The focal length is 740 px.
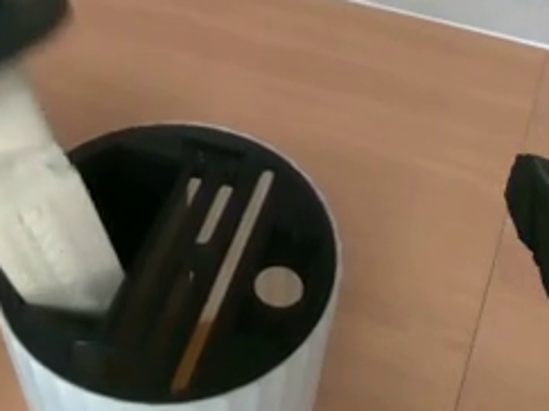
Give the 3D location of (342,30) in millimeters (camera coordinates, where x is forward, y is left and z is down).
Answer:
(717, -63, -168)

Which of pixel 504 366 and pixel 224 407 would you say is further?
pixel 504 366

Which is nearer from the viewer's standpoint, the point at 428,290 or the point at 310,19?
the point at 428,290

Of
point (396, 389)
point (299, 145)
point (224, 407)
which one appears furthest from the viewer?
point (299, 145)

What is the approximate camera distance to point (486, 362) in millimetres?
502

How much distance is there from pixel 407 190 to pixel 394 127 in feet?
0.248

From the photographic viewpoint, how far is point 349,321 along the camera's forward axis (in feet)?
1.685

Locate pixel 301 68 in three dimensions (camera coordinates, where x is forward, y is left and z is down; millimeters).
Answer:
(699, -24, -129)

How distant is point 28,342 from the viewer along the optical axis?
0.275m

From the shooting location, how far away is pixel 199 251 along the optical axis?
29.8 cm

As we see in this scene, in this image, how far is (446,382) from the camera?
1.607 feet

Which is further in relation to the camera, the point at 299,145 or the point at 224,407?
the point at 299,145

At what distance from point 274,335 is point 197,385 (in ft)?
0.116

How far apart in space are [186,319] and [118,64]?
457 millimetres

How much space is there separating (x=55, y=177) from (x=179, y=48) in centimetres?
47.2

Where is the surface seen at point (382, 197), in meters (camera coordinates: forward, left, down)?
(0.597, -0.083, -0.007)

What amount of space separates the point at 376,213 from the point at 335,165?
0.194ft

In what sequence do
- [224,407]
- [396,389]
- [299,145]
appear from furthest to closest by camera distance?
[299,145] > [396,389] > [224,407]

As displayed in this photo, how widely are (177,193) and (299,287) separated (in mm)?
65

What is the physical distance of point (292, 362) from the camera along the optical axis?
0.286 m

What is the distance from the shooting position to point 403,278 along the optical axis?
0.544m

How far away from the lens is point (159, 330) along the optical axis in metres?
0.280

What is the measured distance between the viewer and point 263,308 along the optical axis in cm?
29.1
